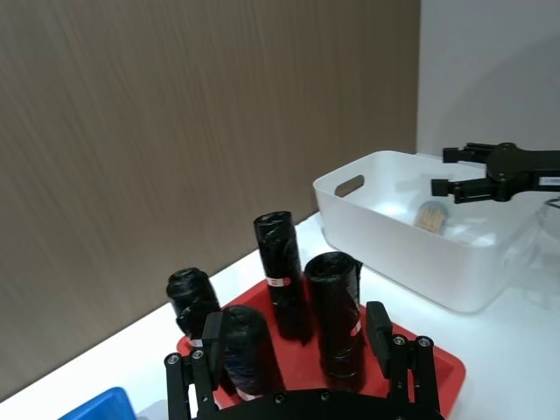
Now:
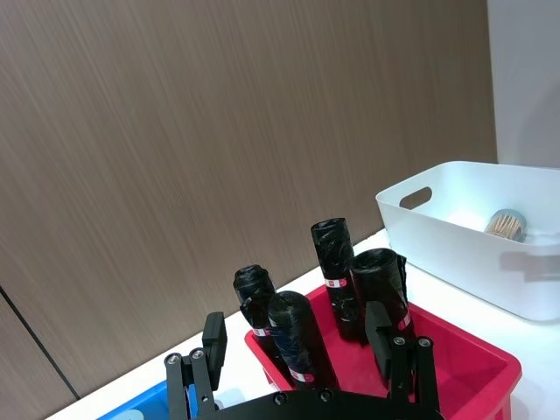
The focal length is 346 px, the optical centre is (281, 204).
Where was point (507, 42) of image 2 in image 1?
[435, 36]
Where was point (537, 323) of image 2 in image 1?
[460, 313]
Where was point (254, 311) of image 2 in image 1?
[192, 323]
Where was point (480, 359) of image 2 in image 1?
hidden
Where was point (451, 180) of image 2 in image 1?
[383, 169]
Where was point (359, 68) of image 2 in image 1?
[301, 43]
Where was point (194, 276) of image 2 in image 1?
[109, 270]
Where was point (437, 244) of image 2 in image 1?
[375, 237]
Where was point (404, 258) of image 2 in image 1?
[360, 264]
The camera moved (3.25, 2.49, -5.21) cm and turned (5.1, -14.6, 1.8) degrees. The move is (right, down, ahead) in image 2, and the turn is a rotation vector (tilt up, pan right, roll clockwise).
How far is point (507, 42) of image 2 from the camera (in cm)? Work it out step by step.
Same point in image 1: (435, 36)
Lens distortion: small
Corrected for the turn = (435, 36) rotated by (-5.1, 14.6, -1.8) degrees = (541, 43)
Shift in x = 541 − 507 = 34 px
Pixels from centre = 541 − 281 = 260 px
Depth = (focal length × move right − pixels from centre × move ahead) / shift = (346 × 3.25 − 260 × (-5.21)) / 34 = (1124.5 − (-1354.6)) / 34 = 2479.1 / 34 = 72.9 cm
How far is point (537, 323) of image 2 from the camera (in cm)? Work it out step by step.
Same point in image 1: (460, 313)
Lens distortion: small
Corrected for the turn = (460, 313) rotated by (-5.1, 14.6, -1.8) degrees = (607, 365)
Shift in x = 607 − 537 = 70 px
Pixels from centre = 607 − 281 = 326 px
Depth = (focal length × move right − pixels from centre × move ahead) / shift = (346 × 3.25 − 326 × (-5.21)) / 70 = (1124.5 − (-1698.46)) / 70 = 2822.96 / 70 = 40.3 cm
